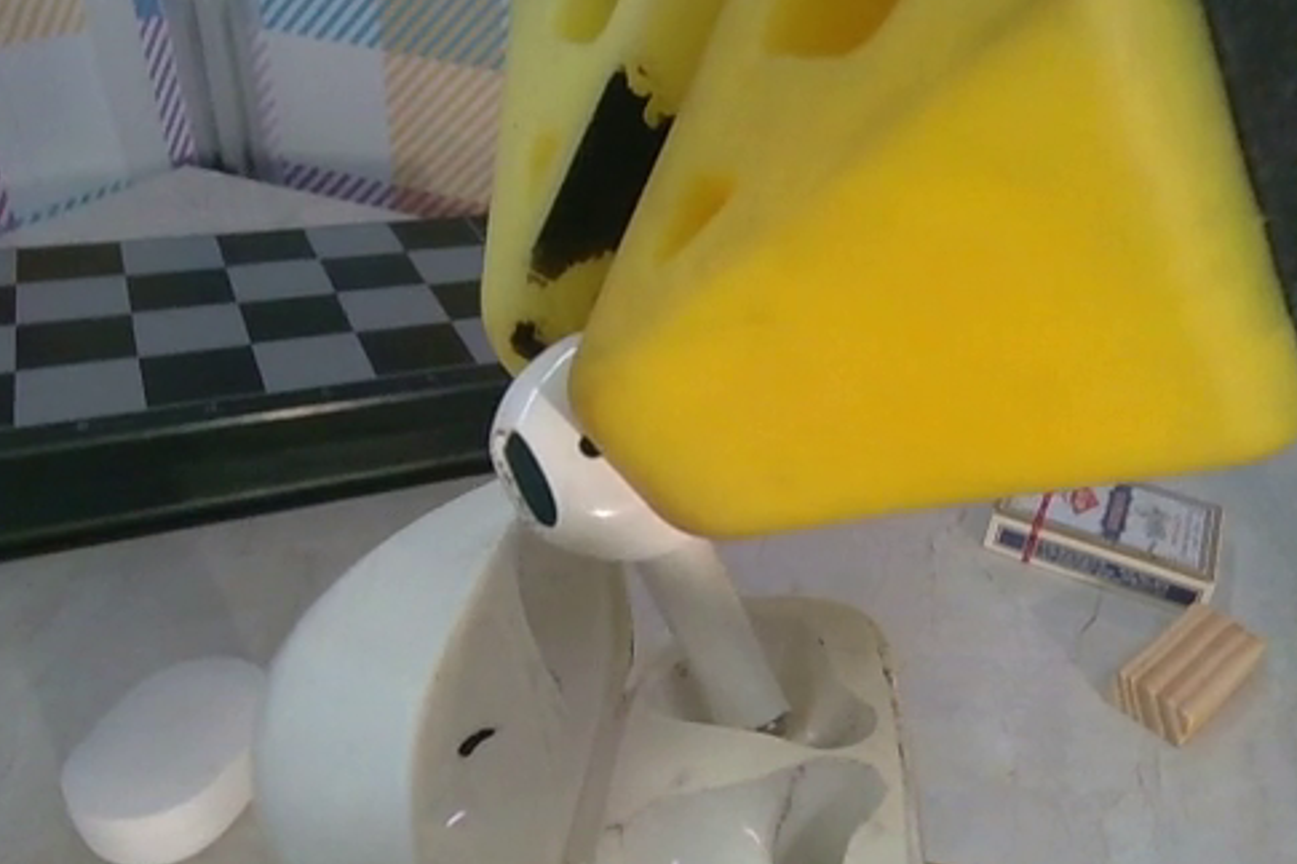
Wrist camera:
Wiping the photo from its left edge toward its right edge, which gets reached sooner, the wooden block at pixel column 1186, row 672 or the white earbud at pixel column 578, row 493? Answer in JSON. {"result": "the white earbud"}
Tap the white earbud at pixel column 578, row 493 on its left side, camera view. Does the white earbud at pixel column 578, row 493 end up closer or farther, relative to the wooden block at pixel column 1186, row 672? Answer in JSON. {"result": "closer"}
